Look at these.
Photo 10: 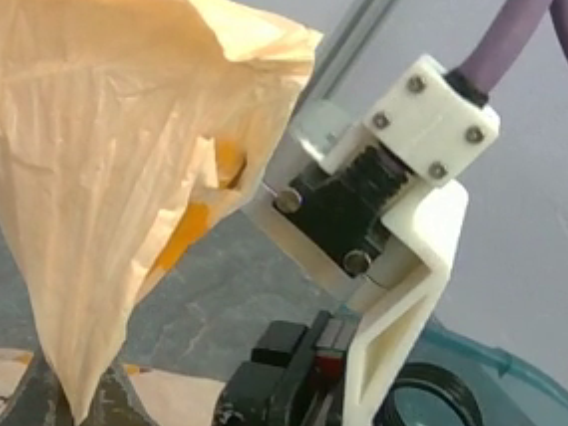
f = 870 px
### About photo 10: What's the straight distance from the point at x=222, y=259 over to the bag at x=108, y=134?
Around 667 mm.

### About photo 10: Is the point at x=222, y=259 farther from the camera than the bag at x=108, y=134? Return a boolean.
True

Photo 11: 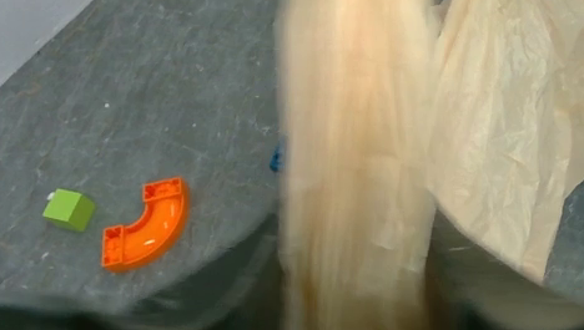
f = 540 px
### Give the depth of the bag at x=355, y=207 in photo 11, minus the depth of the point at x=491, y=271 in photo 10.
-802 mm.

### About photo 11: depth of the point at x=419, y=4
Around 110 mm.

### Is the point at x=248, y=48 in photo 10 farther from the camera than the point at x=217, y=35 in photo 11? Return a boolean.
False

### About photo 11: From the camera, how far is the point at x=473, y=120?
Around 167 mm.

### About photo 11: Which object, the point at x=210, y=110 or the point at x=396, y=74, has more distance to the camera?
The point at x=210, y=110.

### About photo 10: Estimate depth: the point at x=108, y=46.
Around 100 mm.

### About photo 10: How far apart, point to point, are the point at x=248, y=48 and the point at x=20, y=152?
Around 30 mm.

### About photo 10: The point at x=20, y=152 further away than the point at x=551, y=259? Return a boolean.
False

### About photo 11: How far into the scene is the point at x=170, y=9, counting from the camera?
Around 590 mm.

